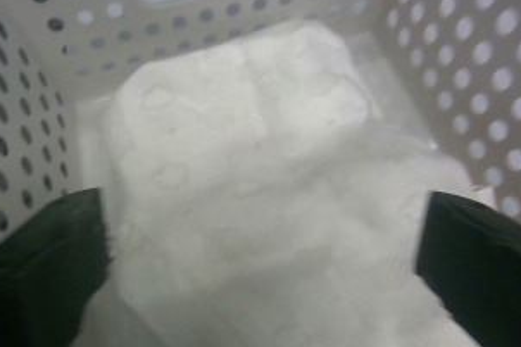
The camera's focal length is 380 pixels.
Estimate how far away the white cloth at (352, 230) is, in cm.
16.0
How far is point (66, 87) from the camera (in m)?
0.21
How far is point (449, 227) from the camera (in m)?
0.08
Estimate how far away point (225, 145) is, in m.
0.19
